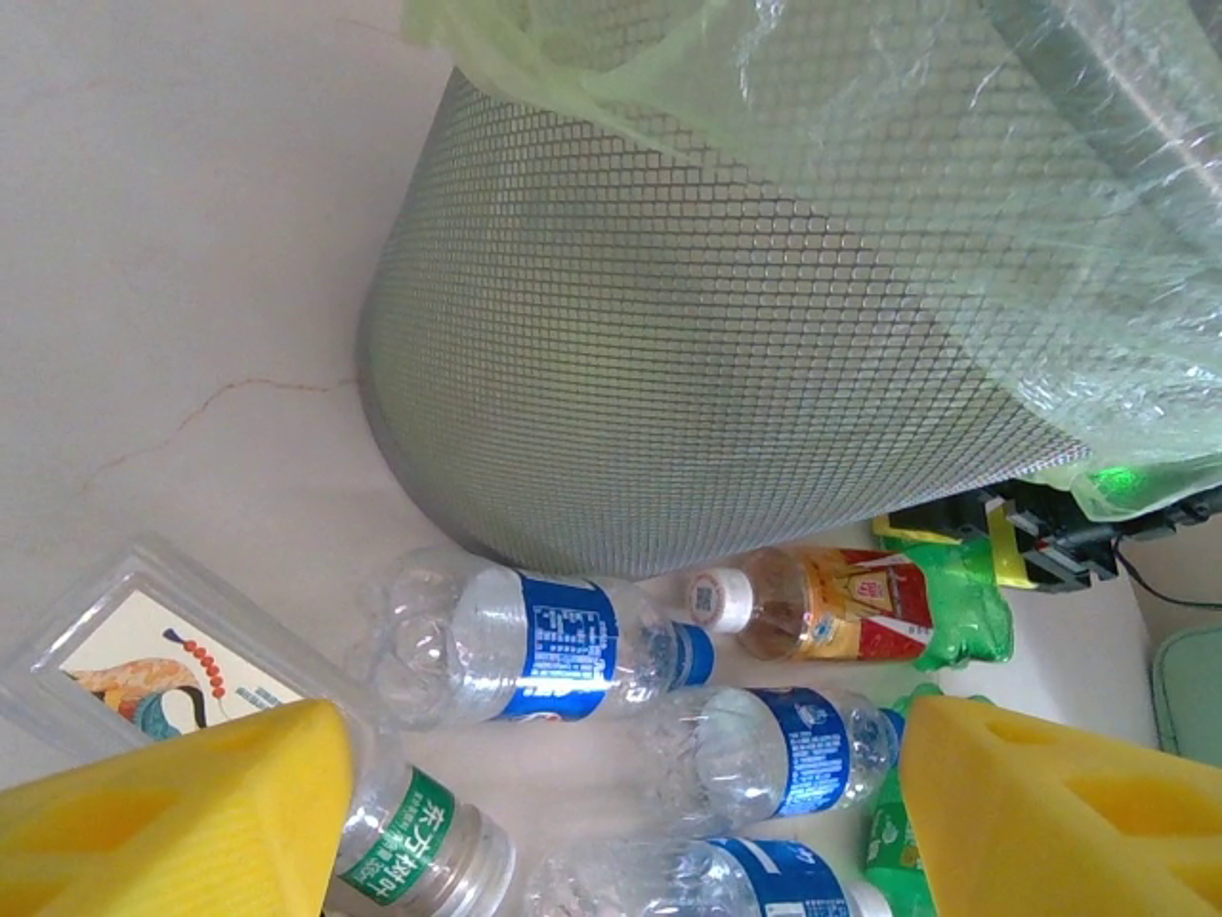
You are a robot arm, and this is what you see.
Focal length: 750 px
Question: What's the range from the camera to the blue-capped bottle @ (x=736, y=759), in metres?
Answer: The depth is 0.297 m.

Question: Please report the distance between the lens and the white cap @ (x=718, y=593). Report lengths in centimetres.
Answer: 34.4 cm.

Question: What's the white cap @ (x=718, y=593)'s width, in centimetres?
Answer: 3.1 cm wide.

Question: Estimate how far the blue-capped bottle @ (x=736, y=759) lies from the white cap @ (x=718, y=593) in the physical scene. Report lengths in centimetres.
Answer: My estimate is 7.5 cm.

